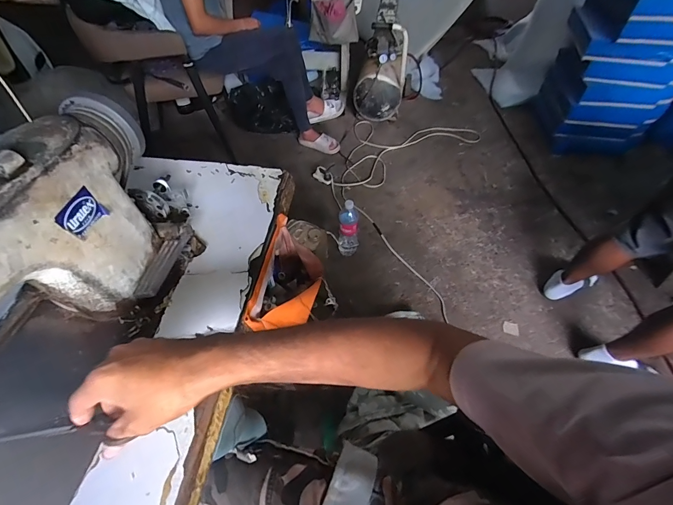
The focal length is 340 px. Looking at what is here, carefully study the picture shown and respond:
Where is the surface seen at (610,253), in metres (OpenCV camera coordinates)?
(0.832, 0.002, 1.048)

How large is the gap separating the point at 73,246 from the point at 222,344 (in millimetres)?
187

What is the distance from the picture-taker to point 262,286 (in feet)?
1.608

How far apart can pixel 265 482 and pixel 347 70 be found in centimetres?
224.8

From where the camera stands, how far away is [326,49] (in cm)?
209.6

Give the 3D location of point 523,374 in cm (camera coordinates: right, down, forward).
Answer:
(14.8, 9.7, 27.5)

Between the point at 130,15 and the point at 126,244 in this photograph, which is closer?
the point at 126,244

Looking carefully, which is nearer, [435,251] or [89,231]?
[89,231]

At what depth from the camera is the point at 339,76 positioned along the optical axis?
2.155 m

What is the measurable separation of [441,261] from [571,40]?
1.408 meters

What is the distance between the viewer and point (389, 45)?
1777 mm

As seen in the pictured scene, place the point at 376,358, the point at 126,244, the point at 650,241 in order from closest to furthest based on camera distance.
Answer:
the point at 376,358, the point at 126,244, the point at 650,241

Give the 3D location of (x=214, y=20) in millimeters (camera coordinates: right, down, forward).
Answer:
(-521, -989, 1427)

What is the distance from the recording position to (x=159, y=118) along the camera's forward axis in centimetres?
200.8

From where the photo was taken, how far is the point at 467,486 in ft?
1.710

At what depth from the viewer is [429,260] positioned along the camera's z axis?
4.736ft

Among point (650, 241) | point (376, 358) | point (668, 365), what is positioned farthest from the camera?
point (668, 365)

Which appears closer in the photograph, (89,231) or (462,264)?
(89,231)

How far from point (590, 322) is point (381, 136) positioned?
141.1cm

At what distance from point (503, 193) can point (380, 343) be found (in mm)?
1605

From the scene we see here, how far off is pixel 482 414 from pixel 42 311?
21.25 inches

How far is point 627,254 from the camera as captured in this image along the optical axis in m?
1.030

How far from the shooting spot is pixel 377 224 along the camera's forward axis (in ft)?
5.123
